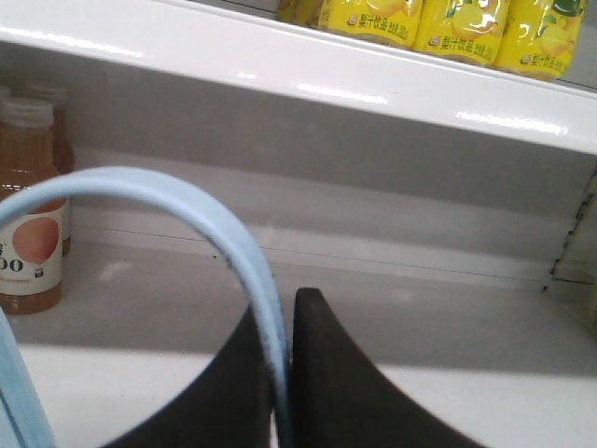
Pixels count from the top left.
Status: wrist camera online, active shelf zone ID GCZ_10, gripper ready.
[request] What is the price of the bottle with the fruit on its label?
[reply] Can't tell from the photo.
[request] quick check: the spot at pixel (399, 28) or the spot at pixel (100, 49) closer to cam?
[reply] the spot at pixel (100, 49)
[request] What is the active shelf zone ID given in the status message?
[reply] GCZ_10
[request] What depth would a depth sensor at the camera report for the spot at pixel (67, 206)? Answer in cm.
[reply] 46.8 cm
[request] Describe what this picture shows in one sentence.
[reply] A mostly empty white shelf has brownish bottles at the left and yellow drink packages on the level above, with a light blue curved gripper finger in the foreground.
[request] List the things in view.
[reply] White shelves, brownish bottles, yellow drink packages, light blue gripper finger, blurry dark object
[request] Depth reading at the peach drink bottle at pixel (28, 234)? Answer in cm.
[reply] 43.6 cm
